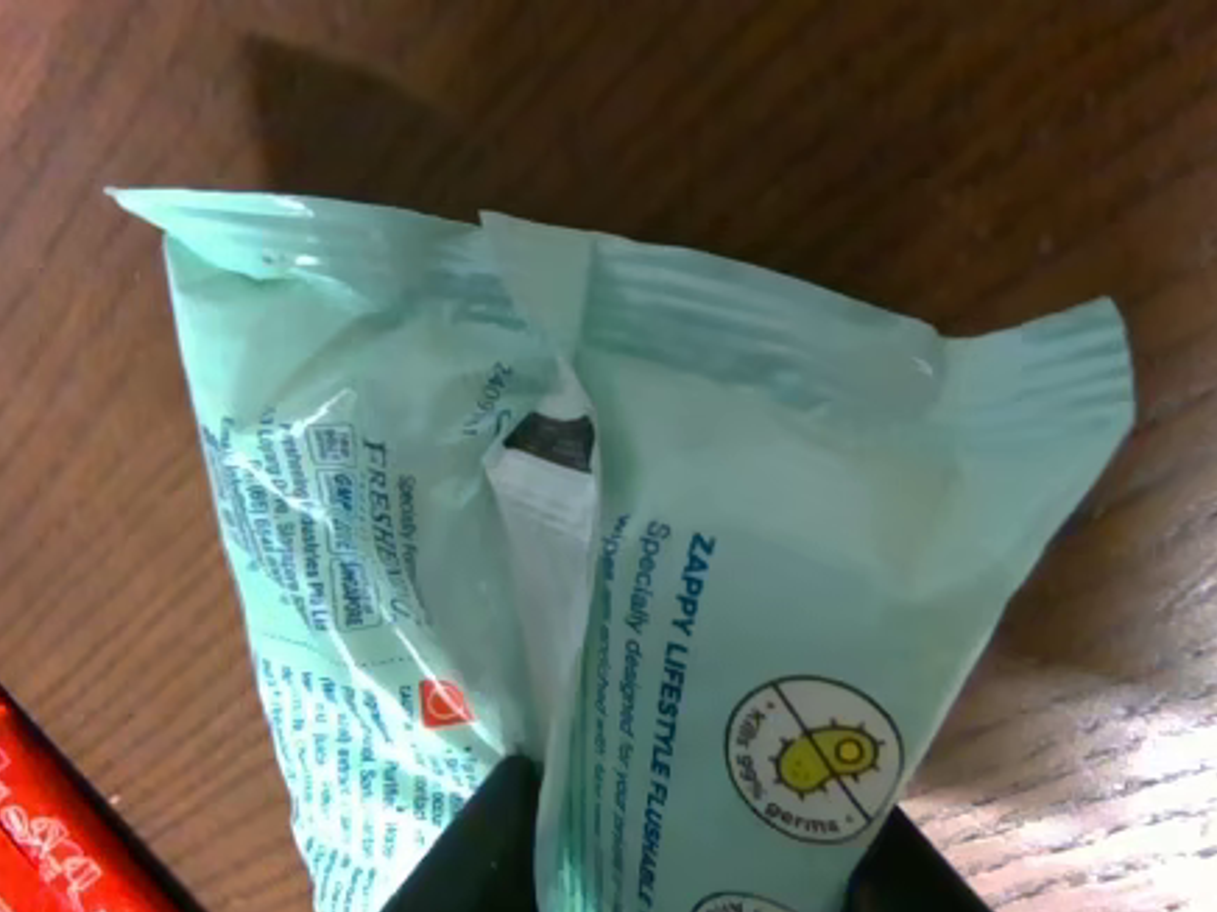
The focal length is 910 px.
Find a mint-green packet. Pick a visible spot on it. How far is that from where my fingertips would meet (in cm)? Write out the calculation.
Where the fingertips would meet: at (653, 830), depth ≈ 9.5 cm
Mint-green packet: at (847, 464), depth ≈ 7.3 cm
Forward = object depth − fingertip depth = 7.3 − 9.5 = -2.2 cm
Right of the fingertips ≈ 1.6 cm
Down from the fingertips ≈ -3.8 cm
Straight-line distance = √(forward² + right² + down²) = √((-2.2)² + 1.6² + (-3.8)²) = 4.7 cm
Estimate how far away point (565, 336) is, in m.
0.080
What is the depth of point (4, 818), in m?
0.145
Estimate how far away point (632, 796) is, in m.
0.075
